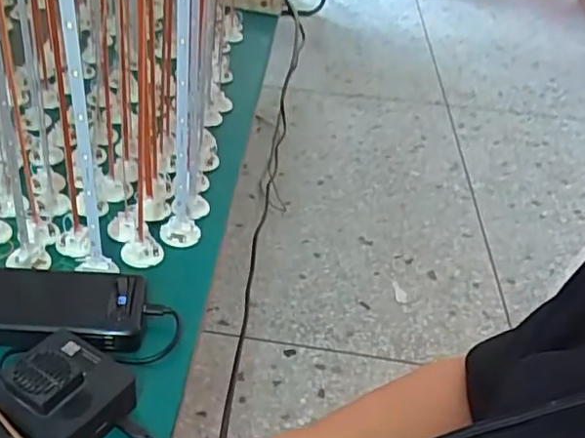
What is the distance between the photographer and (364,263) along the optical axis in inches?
69.72

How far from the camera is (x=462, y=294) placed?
1706mm

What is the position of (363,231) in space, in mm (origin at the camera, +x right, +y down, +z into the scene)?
(206, 42, 1897)

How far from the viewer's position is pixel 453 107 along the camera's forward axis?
2648mm

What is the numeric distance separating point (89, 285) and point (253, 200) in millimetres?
1461

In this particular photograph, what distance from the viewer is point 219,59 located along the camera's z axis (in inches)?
37.48

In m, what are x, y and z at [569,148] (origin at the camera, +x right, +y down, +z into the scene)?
(0.977, -0.240, 2.428)

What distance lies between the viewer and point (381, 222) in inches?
76.52

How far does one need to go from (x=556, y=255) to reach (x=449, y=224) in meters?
0.299

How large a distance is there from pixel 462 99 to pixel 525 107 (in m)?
0.247

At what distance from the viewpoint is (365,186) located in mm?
2080

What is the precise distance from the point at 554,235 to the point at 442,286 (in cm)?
46.3

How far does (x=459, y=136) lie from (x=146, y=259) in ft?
6.798

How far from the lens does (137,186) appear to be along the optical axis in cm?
65.3

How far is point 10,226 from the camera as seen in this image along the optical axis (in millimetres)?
559

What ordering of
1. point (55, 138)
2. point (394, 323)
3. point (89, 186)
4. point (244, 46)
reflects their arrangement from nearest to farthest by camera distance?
1. point (89, 186)
2. point (55, 138)
3. point (244, 46)
4. point (394, 323)

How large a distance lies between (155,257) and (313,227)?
132.4cm

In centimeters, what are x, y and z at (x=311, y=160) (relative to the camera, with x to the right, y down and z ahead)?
(5.7, -19.4, 216.2)

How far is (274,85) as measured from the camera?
8.182 feet

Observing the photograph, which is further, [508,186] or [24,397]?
[508,186]

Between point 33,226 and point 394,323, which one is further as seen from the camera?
point 394,323

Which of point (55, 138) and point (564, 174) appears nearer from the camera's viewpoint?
point (55, 138)

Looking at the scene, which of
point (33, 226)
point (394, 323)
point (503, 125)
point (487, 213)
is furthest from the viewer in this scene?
point (503, 125)
